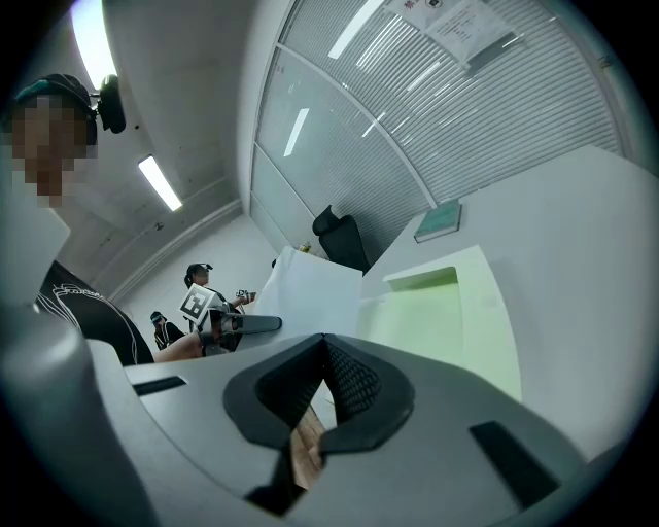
- How far off is the folder located at (437, 310) from whoever took this picture, in meters?
- 0.26 m
- Along the optical axis, what's the offset from the point at (276, 277) to the point at (210, 235), in meters?
- 2.83 m
- Measured from the camera, is the sheet located at (309, 293) farther than the point at (194, 229)?
- No
- camera to the point at (268, 315) distance pls
(Unit: meters)
- 0.29 m
- Depth reading at the point at (315, 194), in meters?
- 1.45 m
